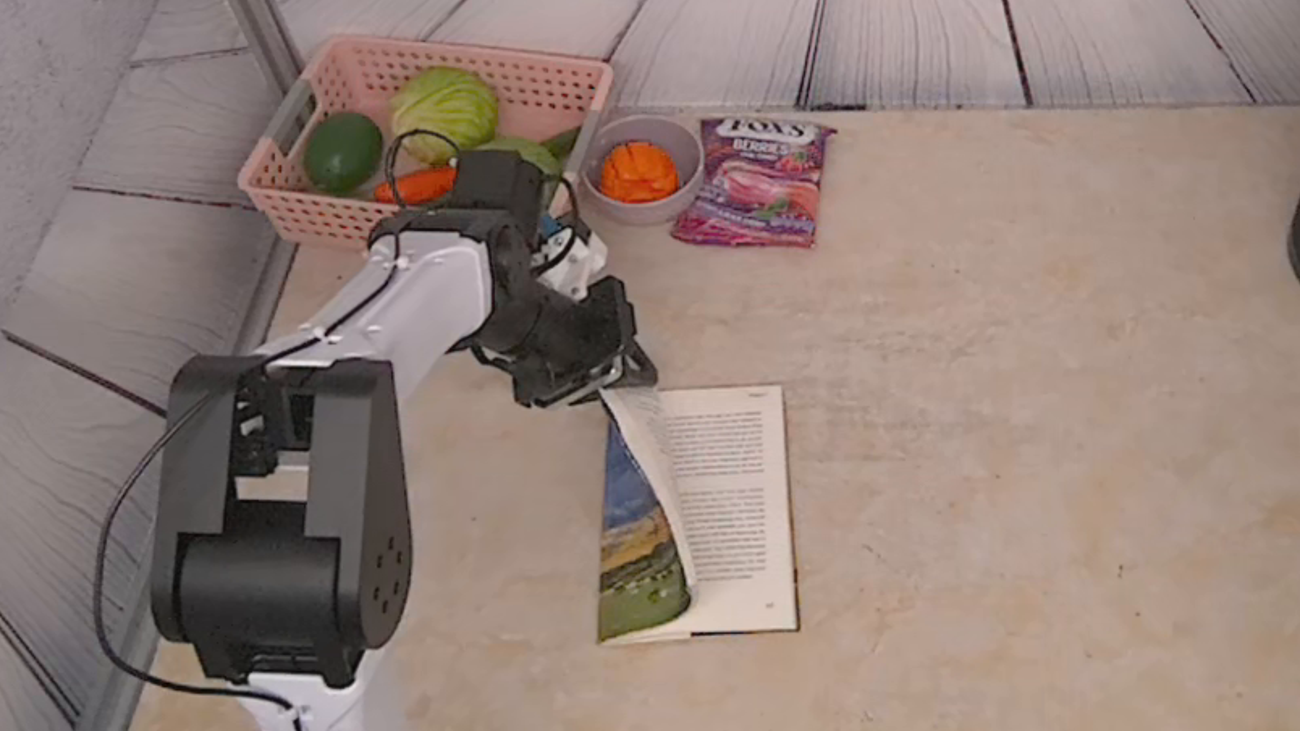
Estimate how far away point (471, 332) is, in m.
0.708
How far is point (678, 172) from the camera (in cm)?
113.9
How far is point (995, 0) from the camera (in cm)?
116.6
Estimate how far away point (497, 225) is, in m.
0.736
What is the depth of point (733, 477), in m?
0.965
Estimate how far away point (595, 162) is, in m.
1.114
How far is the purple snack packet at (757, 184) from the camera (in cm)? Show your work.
Endpoints: (693, 172), (821, 197)
True span ≈ 12.4 cm
Apparent span = sqrt((821 - 693)^2 + (197 - 172)^2) = 130 px
Focal length ≈ 1220 px
Depth = focal length * true span / apparent span = 1220 * 12.4 / 130 = 116.4 cm
